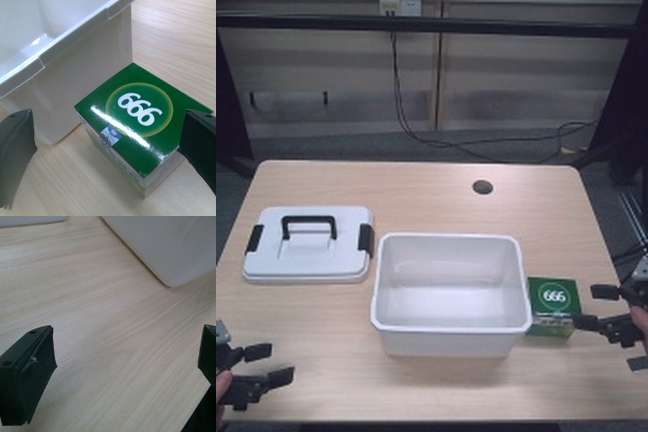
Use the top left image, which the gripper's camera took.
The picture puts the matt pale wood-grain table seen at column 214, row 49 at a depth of 28 cm.
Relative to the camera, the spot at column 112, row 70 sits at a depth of 23 cm.
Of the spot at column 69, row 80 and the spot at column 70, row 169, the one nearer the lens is the spot at column 69, row 80.
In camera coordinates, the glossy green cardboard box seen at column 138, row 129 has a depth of 15 cm.
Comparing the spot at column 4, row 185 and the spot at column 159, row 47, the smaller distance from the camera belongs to the spot at column 4, row 185.
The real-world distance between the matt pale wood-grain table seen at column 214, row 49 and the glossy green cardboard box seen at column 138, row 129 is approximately 20 cm.
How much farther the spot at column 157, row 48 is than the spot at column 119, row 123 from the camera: 14 cm.
